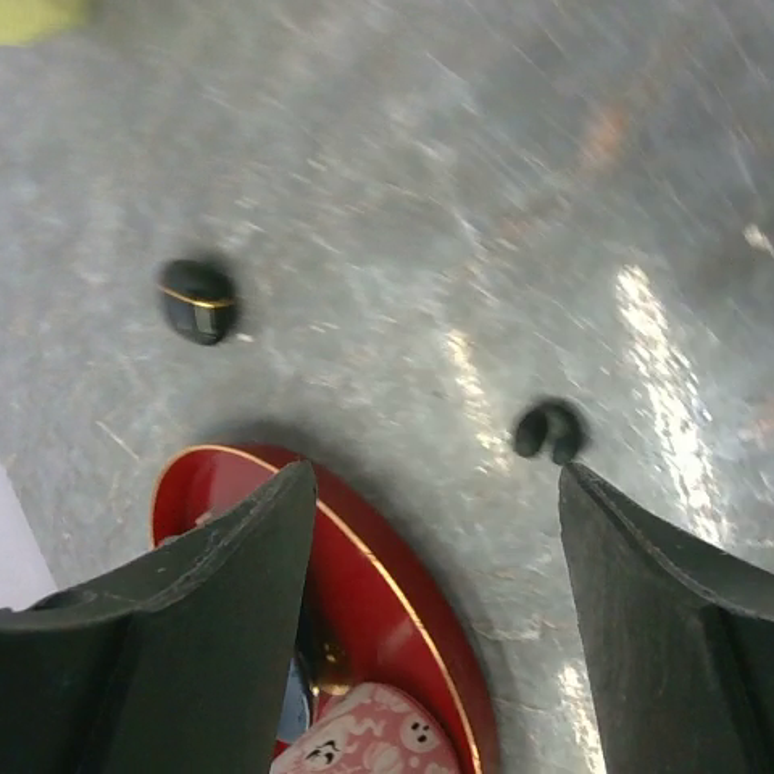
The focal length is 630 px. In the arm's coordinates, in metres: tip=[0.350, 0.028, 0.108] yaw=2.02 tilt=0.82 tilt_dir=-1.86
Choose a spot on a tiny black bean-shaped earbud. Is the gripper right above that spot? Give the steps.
Tiny black bean-shaped earbud: at (553, 420)
Going straight down, the gripper lands at: (611, 370)
Offset right in the picture: about -0.018 m
Offset up in the picture: about -0.022 m
Picture right, in the arm's axes = (cos(yaw), sin(yaw)) = (cos(2.02), sin(2.02)) = (-0.434, 0.901)
Picture up, in the arm's axes = (-sin(yaw), cos(yaw)) = (-0.901, -0.434)
Move = offset right * picture right + offset up * picture up = -0.018 * (-0.434, 0.901) + (-0.022) * (-0.901, -0.434) = (0.028, -0.007) m
Target = tip + move = (0.350, 0.028) + (0.028, -0.007) = (0.378, 0.021) m
Distance to move = sqrt(0.028^2 + (-0.007)^2) = 0.029 m
Lined up (within 0.02 m)? 0.029 >= 0.02, so no
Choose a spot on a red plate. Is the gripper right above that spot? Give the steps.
Red plate: at (386, 611)
Going straight down, the gripper lands at: (611, 370)
Offset right in the picture: about -0.117 m
Offset up in the picture: about -0.164 m
Picture right, in the arm's axes = (cos(yaw), sin(yaw)) = (cos(2.02), sin(2.02)) = (-0.434, 0.901)
Picture up, in the arm's axes = (-sin(yaw), cos(yaw)) = (-0.901, -0.434)
Move = offset right * picture right + offset up * picture up = -0.117 * (-0.434, 0.901) + (-0.164) * (-0.901, -0.434) = (0.199, -0.034) m
Target = tip + move = (0.350, 0.028) + (0.199, -0.034) = (0.549, -0.006) m
Distance to move = sqrt(0.199^2 + (-0.034)^2) = 0.202 m
Lined up (within 0.02 m)? 0.202 >= 0.02, so no
